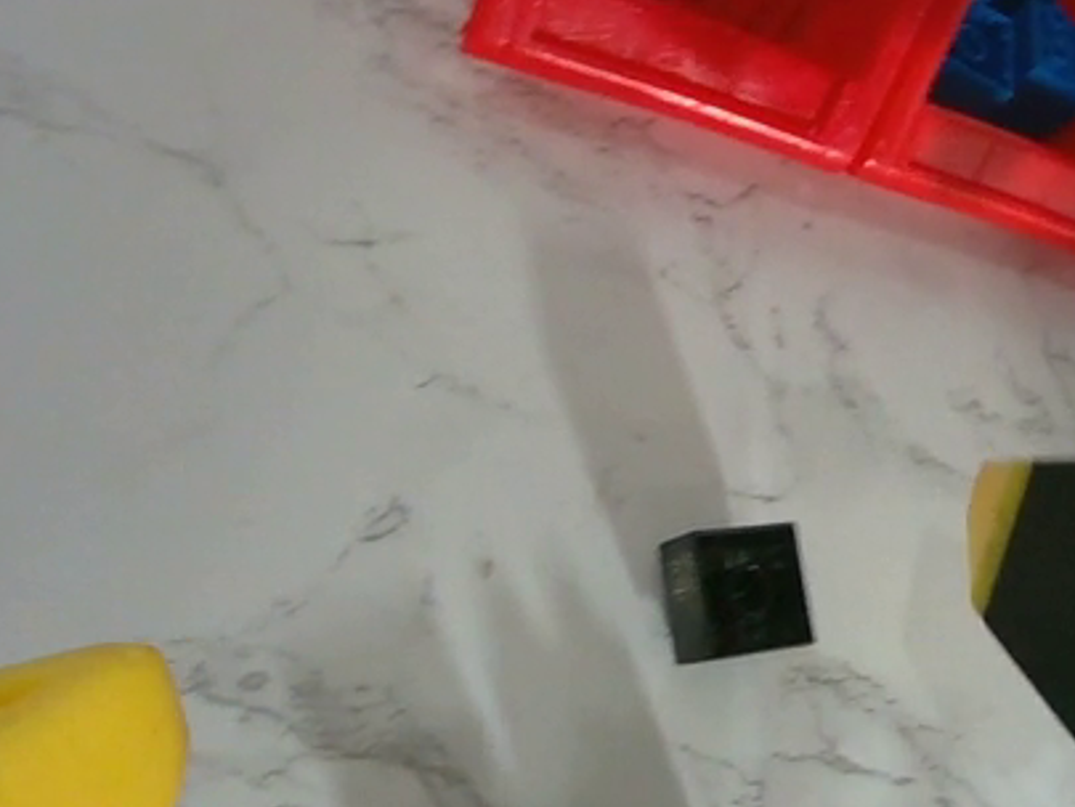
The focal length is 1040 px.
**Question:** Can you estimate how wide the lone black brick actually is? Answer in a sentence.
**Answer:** Edge to edge, the lone black brick spans 4 cm.

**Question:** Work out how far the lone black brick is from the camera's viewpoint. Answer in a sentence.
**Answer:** The estimated depth of the lone black brick from the camera is 26 cm.

